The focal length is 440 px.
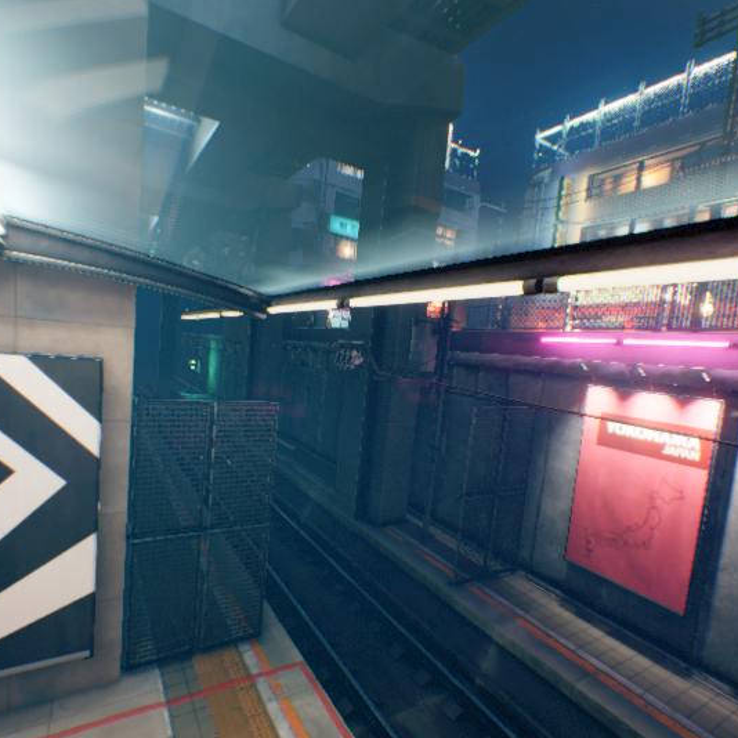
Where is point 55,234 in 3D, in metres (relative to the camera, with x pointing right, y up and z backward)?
(-3.59, 1.53, -5.07)

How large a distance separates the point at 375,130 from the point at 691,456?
503 inches

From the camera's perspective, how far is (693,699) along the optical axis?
8210 millimetres

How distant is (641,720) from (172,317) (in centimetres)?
6215

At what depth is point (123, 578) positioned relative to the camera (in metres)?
7.10

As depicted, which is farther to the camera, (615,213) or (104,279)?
(615,213)

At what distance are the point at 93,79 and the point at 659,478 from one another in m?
12.3

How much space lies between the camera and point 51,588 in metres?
5.85

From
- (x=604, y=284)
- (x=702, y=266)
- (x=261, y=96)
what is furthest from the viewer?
(x=261, y=96)

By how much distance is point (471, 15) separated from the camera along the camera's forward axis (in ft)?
43.1

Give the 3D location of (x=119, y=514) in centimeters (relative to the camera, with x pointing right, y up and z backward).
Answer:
(-410, -241, -701)

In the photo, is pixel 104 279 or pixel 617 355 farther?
pixel 617 355

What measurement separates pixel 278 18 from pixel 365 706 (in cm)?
1587

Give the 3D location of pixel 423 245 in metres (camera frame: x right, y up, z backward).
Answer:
(1.81, 4.12, -15.27)

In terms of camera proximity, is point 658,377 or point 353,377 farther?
point 353,377

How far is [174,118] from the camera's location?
19330mm

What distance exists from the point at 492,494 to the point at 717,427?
536 cm

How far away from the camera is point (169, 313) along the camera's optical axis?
5935 centimetres

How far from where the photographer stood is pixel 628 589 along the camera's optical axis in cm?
964

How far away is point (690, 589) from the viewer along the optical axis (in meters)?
8.71

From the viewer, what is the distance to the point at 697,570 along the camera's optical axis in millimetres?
9182

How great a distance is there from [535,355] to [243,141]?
1407 cm

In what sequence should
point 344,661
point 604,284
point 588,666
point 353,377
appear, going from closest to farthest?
point 604,284 < point 588,666 < point 344,661 < point 353,377
